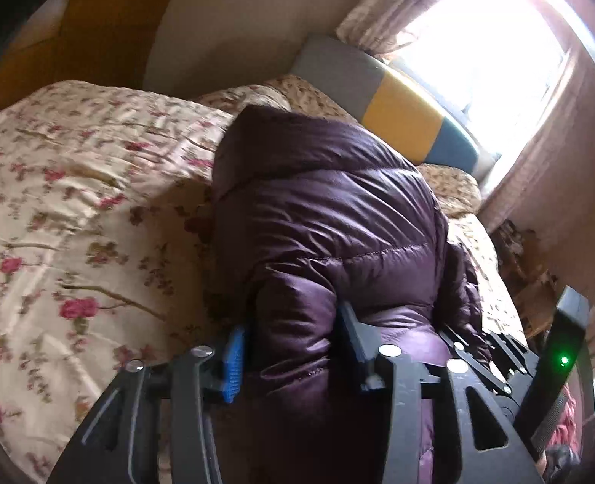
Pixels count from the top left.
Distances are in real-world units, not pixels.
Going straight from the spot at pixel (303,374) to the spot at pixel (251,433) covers 3.9cm.
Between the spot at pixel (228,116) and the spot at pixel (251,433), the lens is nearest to the spot at pixel (251,433).
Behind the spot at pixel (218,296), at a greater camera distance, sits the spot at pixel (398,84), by 67.8cm.
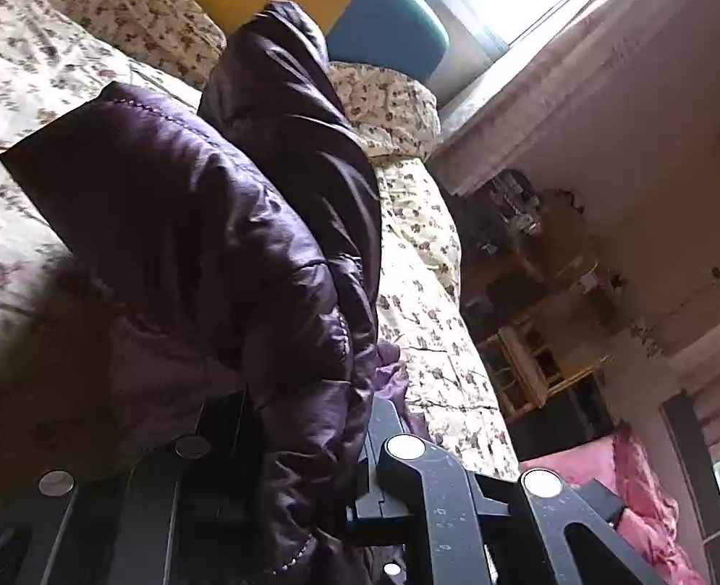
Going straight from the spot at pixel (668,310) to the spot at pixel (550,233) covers 109.5cm.
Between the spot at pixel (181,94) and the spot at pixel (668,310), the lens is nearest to the spot at pixel (181,94).
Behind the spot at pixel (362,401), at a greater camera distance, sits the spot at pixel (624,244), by 240.5cm.
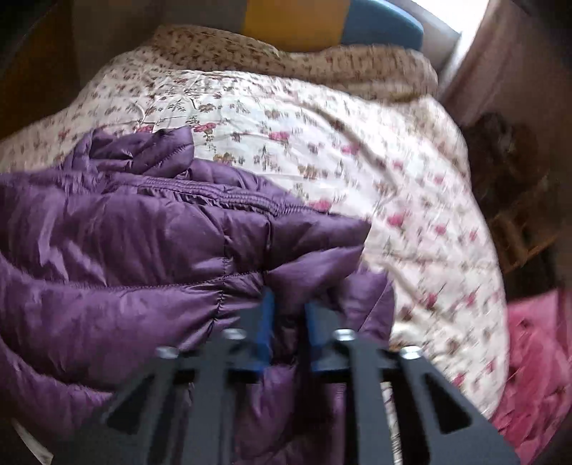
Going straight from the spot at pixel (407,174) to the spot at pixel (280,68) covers 65.7cm.
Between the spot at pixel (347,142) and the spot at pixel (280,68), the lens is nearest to the spot at pixel (347,142).
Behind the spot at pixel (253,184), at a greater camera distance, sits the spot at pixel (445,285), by 5.9cm.
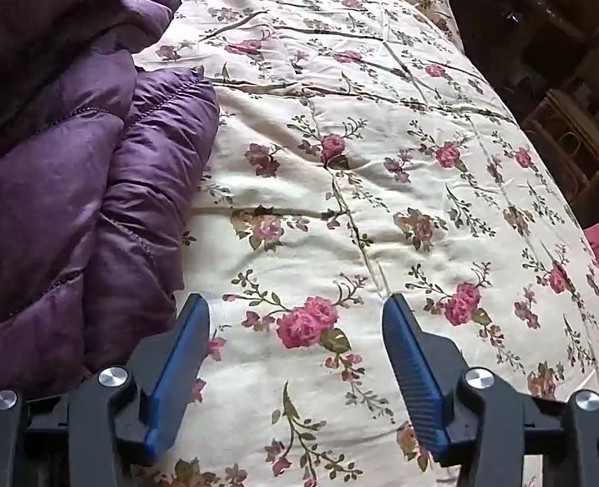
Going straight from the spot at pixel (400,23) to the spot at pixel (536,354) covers 36.0cm.
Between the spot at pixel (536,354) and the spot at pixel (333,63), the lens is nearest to the spot at pixel (536,354).
